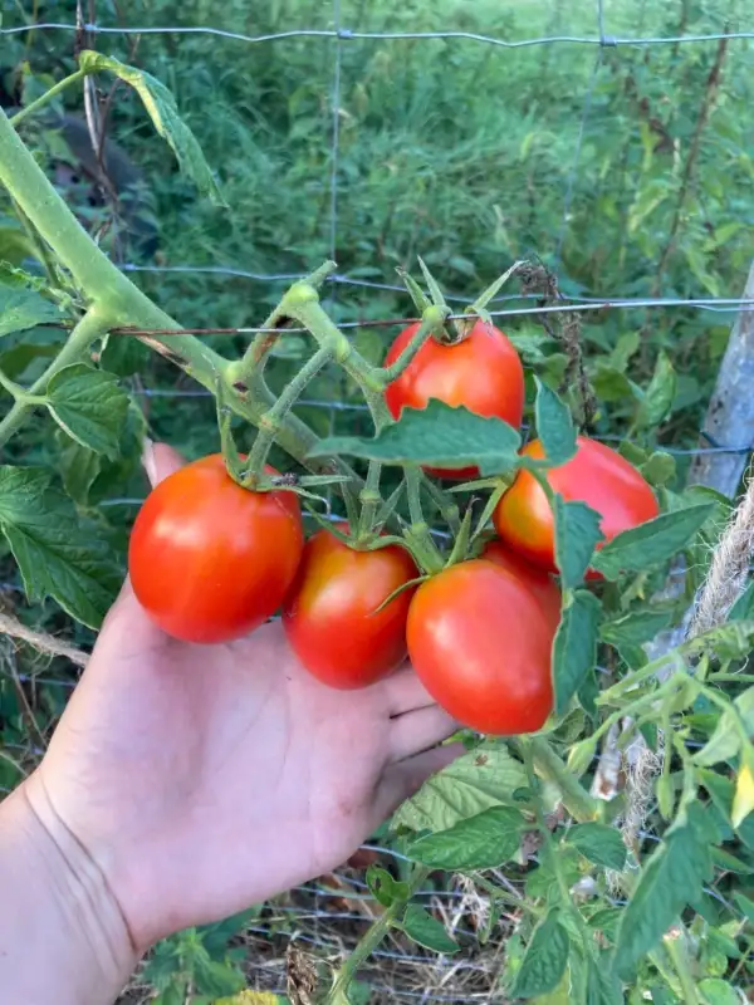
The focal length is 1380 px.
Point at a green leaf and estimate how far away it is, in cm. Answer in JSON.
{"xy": [435, 441], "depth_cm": 35.5}
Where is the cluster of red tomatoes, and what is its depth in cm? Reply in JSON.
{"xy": [348, 589], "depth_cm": 45.0}
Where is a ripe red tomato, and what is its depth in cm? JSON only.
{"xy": [214, 552], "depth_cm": 43.8}
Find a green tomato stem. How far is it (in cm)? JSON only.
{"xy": [280, 413], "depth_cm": 42.7}
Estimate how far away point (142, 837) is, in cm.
54.2
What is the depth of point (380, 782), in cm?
57.2
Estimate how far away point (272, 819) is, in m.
0.559
